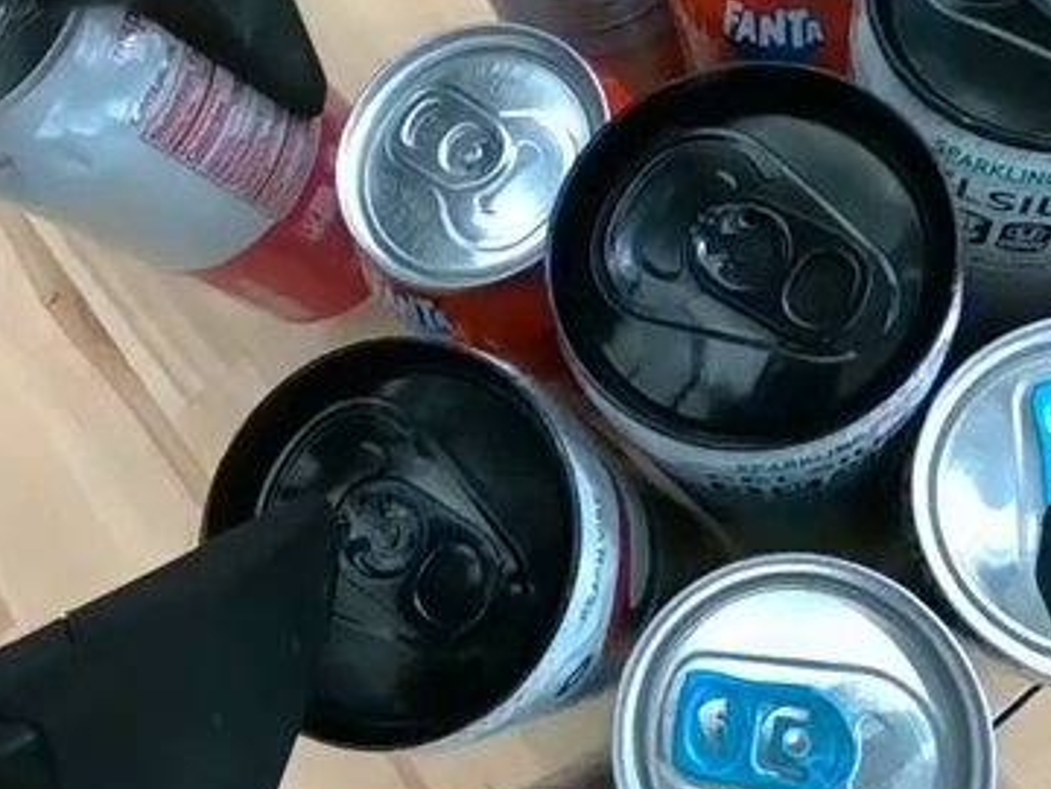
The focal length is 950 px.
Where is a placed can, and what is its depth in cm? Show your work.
Pixel: (801, 729)
Opposite edges: (614, 727), (991, 727)
Size in pixels = 991 - 614 = 377 px
Actual size: about 5.2 cm
Depth = focal length * actual size / size in pixels = 950 * 5.2 / 377 = 13.1 cm
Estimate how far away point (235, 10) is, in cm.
19.1
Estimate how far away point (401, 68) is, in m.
0.19
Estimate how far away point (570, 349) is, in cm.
12.7
